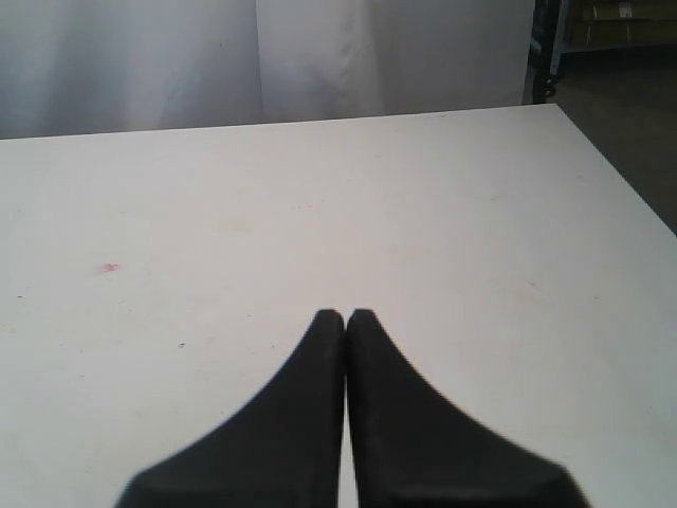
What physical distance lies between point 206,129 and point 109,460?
0.461 metres

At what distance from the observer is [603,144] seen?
6.830 feet

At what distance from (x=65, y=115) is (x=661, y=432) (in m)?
0.835

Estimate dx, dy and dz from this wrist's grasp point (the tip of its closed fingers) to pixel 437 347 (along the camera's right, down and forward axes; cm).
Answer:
(6.5, 4.4, 22.9)

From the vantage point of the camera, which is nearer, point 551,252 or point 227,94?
point 551,252

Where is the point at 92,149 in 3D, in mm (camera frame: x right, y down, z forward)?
(-301, -101, 646)

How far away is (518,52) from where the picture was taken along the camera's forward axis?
797mm

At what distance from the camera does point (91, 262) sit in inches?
17.87

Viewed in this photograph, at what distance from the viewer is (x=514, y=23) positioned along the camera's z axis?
77.3 centimetres

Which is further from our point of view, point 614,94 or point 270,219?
point 614,94

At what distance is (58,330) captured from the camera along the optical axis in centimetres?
38.8

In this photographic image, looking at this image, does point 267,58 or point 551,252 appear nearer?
point 551,252

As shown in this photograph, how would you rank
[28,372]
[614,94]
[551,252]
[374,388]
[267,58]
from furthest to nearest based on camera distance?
1. [614,94]
2. [267,58]
3. [551,252]
4. [28,372]
5. [374,388]

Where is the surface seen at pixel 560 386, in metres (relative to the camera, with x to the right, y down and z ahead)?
(0.135, 0.094, 0.318)

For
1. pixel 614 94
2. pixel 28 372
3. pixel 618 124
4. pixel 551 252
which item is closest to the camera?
pixel 28 372

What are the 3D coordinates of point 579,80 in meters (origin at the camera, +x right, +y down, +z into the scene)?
(1.209, -0.757, 2.633)

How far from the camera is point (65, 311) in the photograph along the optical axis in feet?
1.328

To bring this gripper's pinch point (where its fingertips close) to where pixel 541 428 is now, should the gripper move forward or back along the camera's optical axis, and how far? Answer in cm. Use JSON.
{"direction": "forward", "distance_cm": 17.6}

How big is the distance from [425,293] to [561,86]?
2556 mm

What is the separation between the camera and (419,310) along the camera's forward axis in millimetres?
378

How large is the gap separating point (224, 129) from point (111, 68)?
232 mm

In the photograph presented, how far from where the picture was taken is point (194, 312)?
394mm

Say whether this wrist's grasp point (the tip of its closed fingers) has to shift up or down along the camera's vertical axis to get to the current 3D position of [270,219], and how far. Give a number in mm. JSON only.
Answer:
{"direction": "up", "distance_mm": 46}

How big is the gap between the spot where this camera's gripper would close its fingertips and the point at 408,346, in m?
0.240

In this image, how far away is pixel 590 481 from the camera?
0.270 meters

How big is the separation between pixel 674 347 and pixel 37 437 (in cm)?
39.8

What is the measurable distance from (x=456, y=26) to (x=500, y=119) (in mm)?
202
